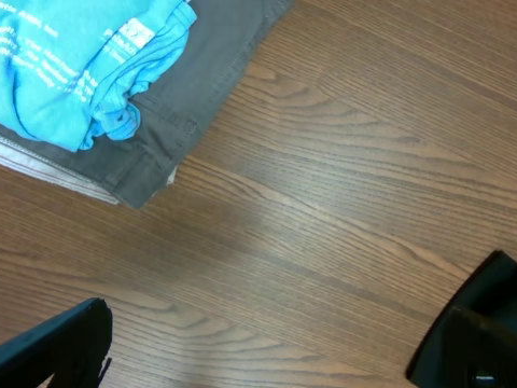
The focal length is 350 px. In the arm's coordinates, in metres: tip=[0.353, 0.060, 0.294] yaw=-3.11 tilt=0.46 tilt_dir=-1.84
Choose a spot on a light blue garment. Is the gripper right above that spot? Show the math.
Light blue garment: pixel (46, 60)
Going straight down, the gripper lands at: (239, 219)
Offset right in the picture: about -0.157 m
Offset up in the picture: about 0.136 m
Picture right, in the arm's axes = (cos(yaw), sin(yaw)) = (cos(-3.11), sin(-3.11)) = (-1.000, -0.032)
Picture up, in the arm's axes = (-sin(yaw), cos(yaw)) = (0.032, -1.000)
Move = offset right * picture right + offset up * picture up = -0.157 * (-1.000, -0.032) + 0.136 * (0.032, -1.000) = (0.161, -0.131) m
Goal = tip + move = (0.353, 0.060) + (0.161, -0.131) = (0.514, -0.071) m
Distance to move = sqrt(0.161^2 + (-0.131)^2) = 0.208 m
Lined up (within 0.02 m)? 0.208 >= 0.02, so no
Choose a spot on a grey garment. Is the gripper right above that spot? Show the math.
Grey garment: pixel (128, 166)
Going straight down, the gripper lands at: (239, 219)
Offset right in the picture: about -0.098 m
Offset up in the picture: about 0.053 m
Picture right, in the arm's axes = (cos(yaw), sin(yaw)) = (cos(-3.11), sin(-3.11)) = (-1.000, -0.032)
Picture up, in the arm's axes = (-sin(yaw), cos(yaw)) = (0.032, -1.000)
Move = offset right * picture right + offset up * picture up = -0.098 * (-1.000, -0.032) + 0.053 * (0.032, -1.000) = (0.100, -0.050) m
Goal = tip + move = (0.353, 0.060) + (0.100, -0.050) = (0.453, 0.010) m
Distance to move = sqrt(0.100^2 + (-0.050)^2) = 0.112 m
Lined up (within 0.02 m)? 0.112 >= 0.02, so no
